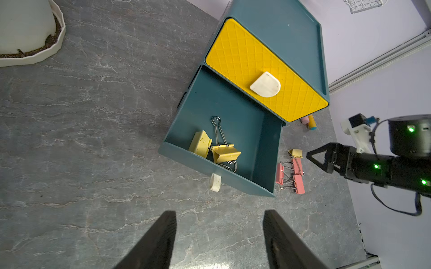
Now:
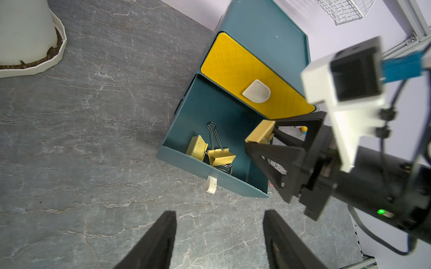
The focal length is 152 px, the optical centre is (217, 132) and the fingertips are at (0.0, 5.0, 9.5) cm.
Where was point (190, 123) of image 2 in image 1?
[194, 117]
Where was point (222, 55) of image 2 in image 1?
[229, 44]
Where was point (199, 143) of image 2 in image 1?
[203, 138]
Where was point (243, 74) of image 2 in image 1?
[251, 66]
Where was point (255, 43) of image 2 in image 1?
[265, 32]
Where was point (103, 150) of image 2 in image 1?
[105, 144]
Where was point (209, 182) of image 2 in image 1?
[213, 180]
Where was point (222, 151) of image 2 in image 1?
[227, 147]
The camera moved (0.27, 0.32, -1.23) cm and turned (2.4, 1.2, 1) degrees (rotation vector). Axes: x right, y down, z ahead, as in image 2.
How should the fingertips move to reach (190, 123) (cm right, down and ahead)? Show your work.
Same point in image 1: (194, 117)
Lens distortion: small
Without the rotation = (194, 117) rotated by (-2.4, -1.2, -1) degrees = (191, 124)
Shift in x = 191 - 190 = 1 px, too small to triangulate
Depth by eye ≈ 29.7 cm
Right of the camera ≈ -5.1 cm
Down from the camera ≈ -1.7 cm
From the fingertips = (right, down, depth) - fingertips = (-5.1, -1.7, 29.7) - (0.0, 5.0, 9.5) = (-5.1, -6.7, 20.2) cm
Between the fingers? no
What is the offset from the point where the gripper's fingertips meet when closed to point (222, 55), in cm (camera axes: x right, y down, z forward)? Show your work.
Same point in image 1: (229, 44)
Lens distortion: small
Without the rotation = (229, 44) rotated by (-2.4, -1.2, -1) degrees = (224, 52)
Shift in y = 52 - 55 = -3 px, too small to triangulate
Depth by eye ≈ 20.4 cm
Right of the camera ≈ 0.7 cm
Down from the camera ≈ -9.8 cm
From the fingertips = (right, down, depth) - fingertips = (0.7, -9.8, 20.4) - (0.0, 5.0, 9.5) = (0.7, -14.8, 10.9) cm
Between the fingers? no
